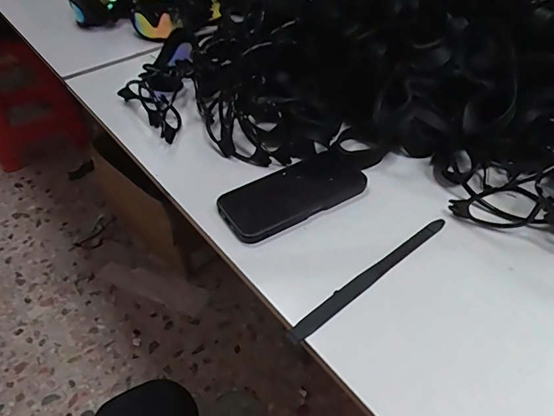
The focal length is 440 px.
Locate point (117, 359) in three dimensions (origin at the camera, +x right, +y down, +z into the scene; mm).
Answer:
(-429, 406, 1195)

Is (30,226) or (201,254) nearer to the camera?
(201,254)

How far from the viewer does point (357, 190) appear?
50.9 cm

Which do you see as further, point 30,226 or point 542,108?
point 30,226

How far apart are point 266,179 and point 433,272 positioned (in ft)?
0.710

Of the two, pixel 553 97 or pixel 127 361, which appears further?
pixel 127 361

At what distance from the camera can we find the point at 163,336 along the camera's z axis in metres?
1.233

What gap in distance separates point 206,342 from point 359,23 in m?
0.947

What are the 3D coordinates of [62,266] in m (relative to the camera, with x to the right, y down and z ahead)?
(-0.705, 0.193, 1.459)

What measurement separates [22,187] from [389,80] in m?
1.644

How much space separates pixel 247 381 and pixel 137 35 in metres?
0.858

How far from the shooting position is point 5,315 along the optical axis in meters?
1.317

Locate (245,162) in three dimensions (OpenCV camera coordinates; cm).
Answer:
(-4.0, -5.7, 56.2)

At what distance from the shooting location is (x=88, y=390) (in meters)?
1.138

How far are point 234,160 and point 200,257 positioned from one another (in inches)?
34.54

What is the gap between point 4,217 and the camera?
1606 millimetres

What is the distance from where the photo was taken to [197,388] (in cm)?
113.6

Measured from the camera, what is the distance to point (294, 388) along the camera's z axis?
44.29 inches

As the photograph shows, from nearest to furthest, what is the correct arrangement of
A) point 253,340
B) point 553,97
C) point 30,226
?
1. point 553,97
2. point 253,340
3. point 30,226

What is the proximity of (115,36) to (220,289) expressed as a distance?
74.7cm

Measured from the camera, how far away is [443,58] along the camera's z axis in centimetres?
54.6

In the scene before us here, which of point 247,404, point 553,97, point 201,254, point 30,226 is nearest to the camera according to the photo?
point 553,97

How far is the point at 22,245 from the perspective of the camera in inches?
59.72
